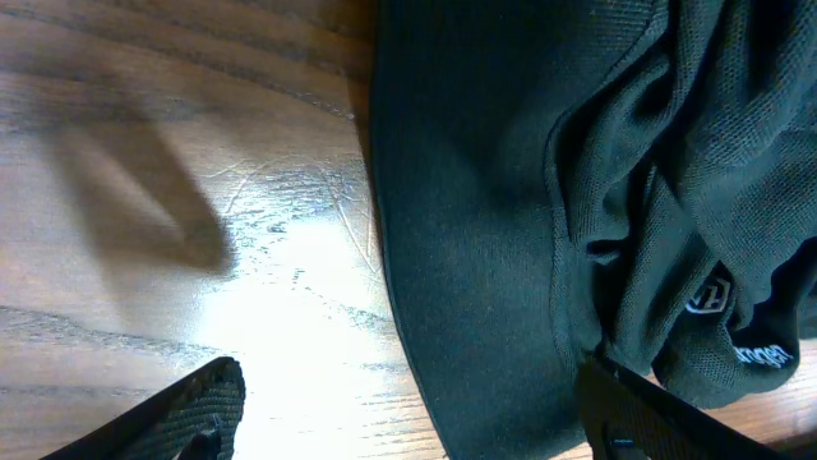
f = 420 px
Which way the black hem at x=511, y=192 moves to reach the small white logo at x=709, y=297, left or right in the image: right.
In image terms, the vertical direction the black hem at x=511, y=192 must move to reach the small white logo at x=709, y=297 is down.
